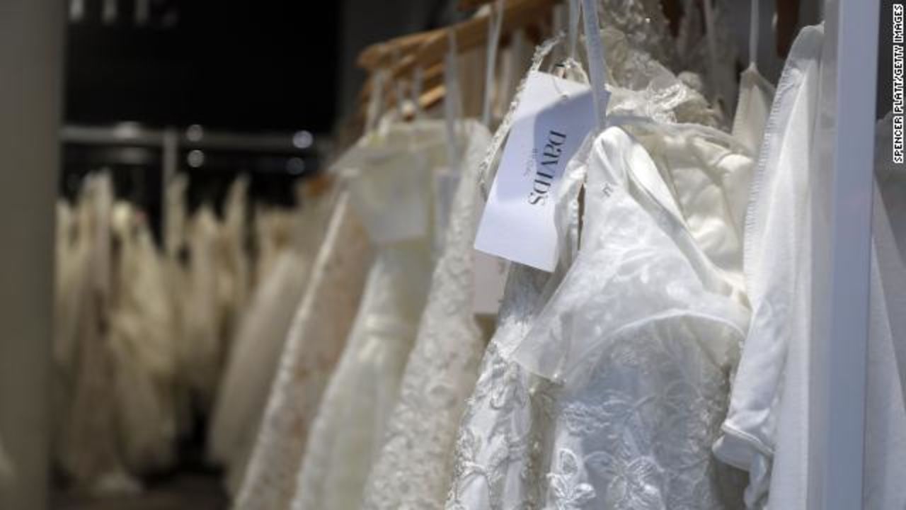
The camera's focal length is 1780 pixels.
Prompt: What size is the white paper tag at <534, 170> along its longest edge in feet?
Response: 0.5 ft

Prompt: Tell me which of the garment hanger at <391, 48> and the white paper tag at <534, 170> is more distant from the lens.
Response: the garment hanger

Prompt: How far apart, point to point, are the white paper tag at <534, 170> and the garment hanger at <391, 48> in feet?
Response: 2.2 ft

